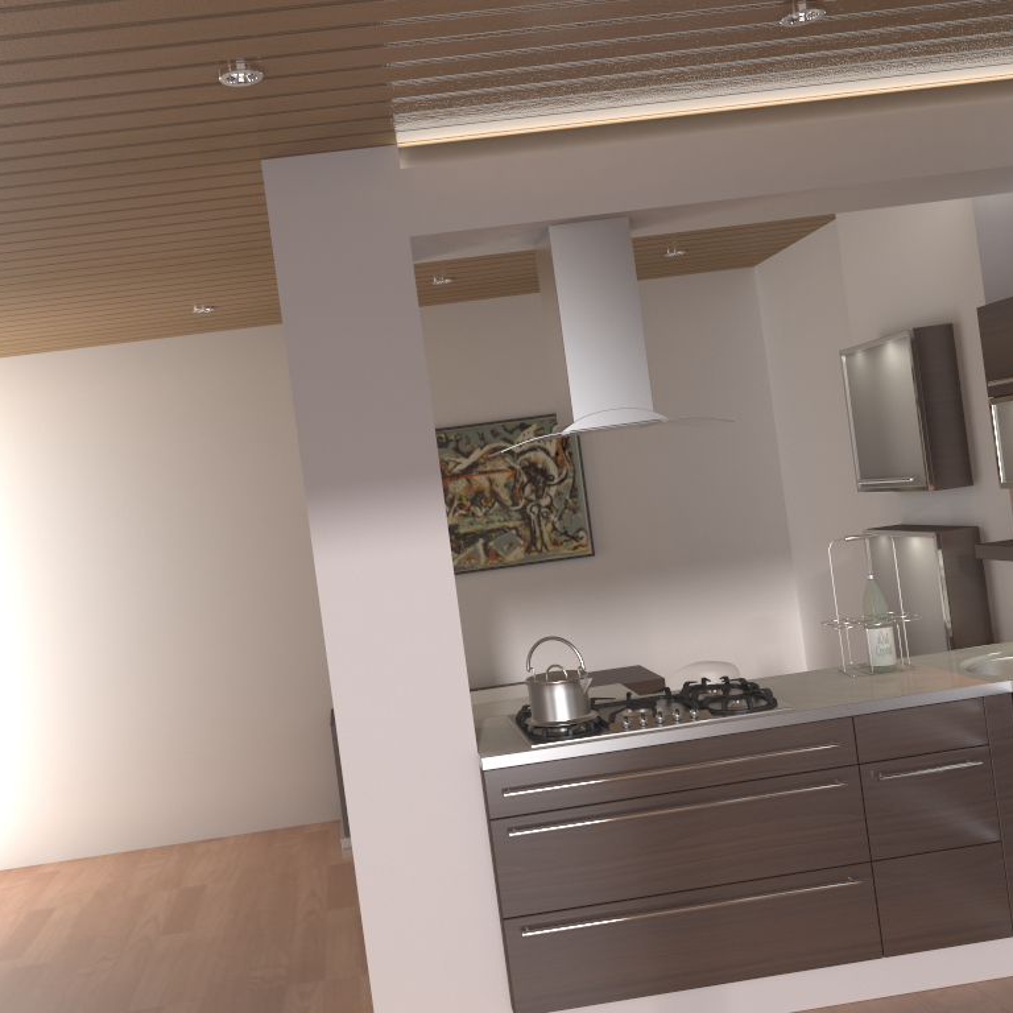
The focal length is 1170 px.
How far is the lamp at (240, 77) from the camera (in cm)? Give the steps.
Opposite edges: (219, 80), (263, 75)
True size ≈ 10.4 cm
Apparent size = √((263 − 219)² + (80 − 75)²) = 44 px
Depth = focal length × true size ÷ apparent size = 1170 × 10.4 ÷ 44 = 276.5 cm
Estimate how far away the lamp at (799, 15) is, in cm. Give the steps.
Opposite edges: (782, 17), (824, 15)
True size ≈ 10.2 cm
Apparent size = √((824 − 782)² + (17 − 15)²) = 42 px
Depth = focal length × true size ÷ apparent size = 1170 × 10.2 ÷ 42 = 284.1 cm
